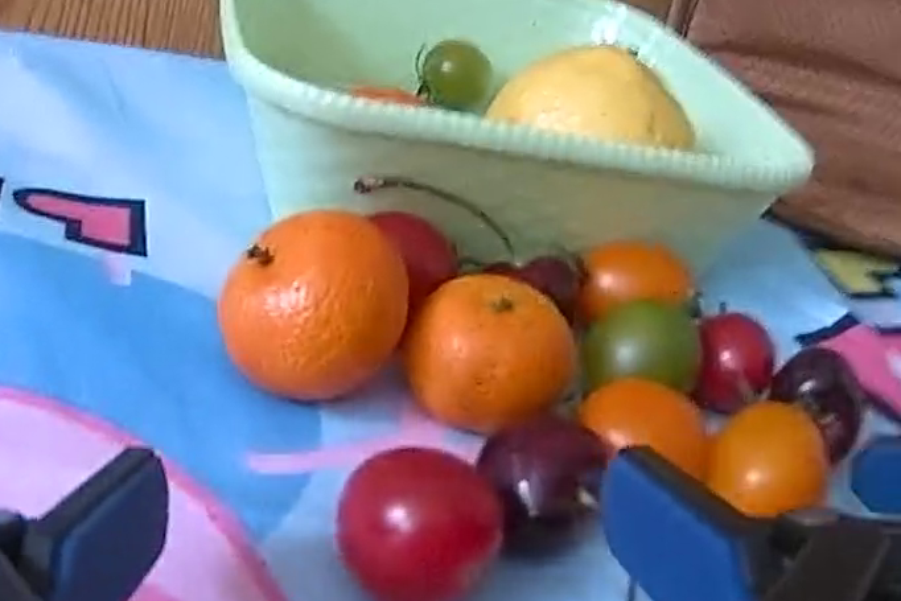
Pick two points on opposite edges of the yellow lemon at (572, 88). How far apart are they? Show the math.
Physical size ≈ 5.1 cm
Endpoints: (509, 77), (685, 108)
Apparent size = √((685 − 509)² + (108 − 77)²) = 179 px
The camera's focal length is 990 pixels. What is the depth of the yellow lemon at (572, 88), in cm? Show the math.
Distance = focal length × physical size ÷ apparent size = 990 × 5.1 ÷ 179 = 28.2 cm
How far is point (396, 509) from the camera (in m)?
0.162
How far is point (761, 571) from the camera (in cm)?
10.0
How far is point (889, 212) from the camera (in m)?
0.368
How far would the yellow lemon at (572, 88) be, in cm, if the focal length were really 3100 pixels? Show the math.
Distance = focal length × physical size ÷ apparent size = 3100 × 5.1 ÷ 179 = 88.3 cm
